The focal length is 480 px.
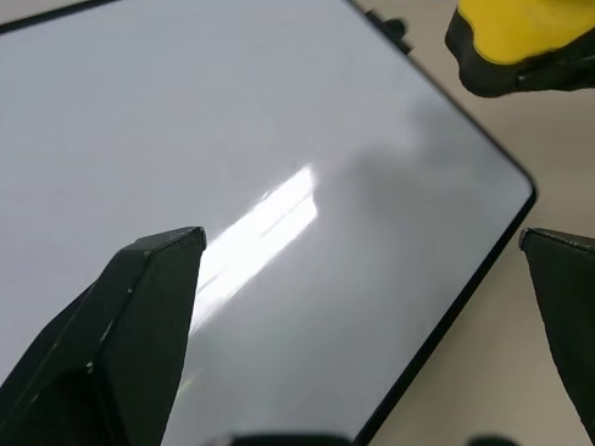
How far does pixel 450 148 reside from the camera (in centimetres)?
22.1

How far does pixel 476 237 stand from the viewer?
7.74 inches

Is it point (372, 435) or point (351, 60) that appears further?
point (351, 60)

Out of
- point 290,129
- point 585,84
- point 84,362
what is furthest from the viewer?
point 290,129

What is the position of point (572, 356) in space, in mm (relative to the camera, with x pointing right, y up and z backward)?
(49, -24, -83)

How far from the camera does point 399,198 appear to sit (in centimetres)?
19.7

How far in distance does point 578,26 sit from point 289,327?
137 millimetres

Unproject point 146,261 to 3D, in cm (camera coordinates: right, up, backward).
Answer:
(-2.3, -0.6, -7.6)

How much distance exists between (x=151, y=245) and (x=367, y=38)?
19.6cm

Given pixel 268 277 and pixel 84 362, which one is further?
pixel 268 277

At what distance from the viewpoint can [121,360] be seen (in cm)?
6.7

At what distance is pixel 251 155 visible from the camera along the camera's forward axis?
0.18 meters

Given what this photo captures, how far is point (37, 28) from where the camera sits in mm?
180

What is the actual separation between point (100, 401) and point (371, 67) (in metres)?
0.20

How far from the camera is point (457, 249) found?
0.19 metres

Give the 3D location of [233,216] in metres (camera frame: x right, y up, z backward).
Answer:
(-0.022, 0.002, -0.169)

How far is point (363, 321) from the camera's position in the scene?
164mm

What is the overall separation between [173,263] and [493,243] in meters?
0.15

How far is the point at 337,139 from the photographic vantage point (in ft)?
0.66

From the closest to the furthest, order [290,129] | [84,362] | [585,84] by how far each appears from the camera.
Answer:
[84,362] < [585,84] < [290,129]

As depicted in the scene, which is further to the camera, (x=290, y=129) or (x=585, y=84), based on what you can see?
(x=290, y=129)

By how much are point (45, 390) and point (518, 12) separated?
0.16 m
